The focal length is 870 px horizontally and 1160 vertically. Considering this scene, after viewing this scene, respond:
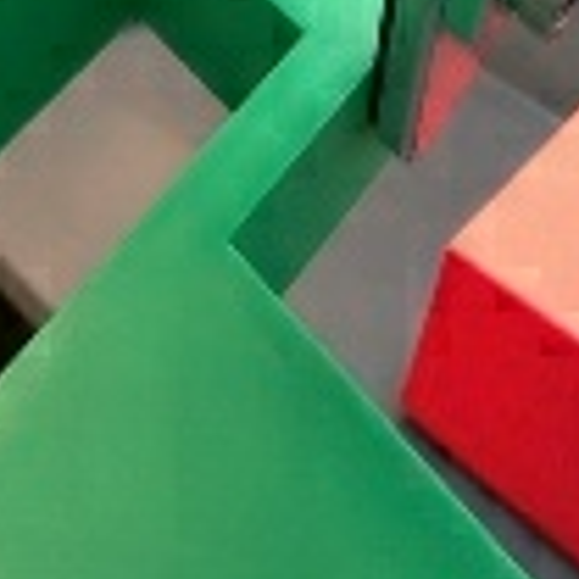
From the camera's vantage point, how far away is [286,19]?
4.92 inches

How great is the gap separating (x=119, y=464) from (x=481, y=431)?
0.207 m

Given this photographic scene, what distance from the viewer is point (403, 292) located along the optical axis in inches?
14.25

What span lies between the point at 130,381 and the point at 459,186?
1.173ft

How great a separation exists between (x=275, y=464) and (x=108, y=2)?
7.7 centimetres

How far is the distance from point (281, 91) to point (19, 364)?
0.045 meters

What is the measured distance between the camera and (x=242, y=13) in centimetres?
13.2

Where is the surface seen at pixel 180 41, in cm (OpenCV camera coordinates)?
(-1.9, -3.3, 14.9)

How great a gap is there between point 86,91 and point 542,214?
0.204 meters

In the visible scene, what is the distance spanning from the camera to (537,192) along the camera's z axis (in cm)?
32.6

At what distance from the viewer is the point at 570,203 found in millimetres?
329

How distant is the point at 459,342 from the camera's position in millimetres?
287

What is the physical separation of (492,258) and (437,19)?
181mm

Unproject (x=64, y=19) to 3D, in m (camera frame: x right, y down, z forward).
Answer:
(-0.038, -0.034, 0.142)

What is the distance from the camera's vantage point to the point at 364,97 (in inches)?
4.89

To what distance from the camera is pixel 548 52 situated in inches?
21.53

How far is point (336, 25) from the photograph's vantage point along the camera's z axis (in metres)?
0.124

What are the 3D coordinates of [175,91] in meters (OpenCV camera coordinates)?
(-0.056, -0.073, 0.418)
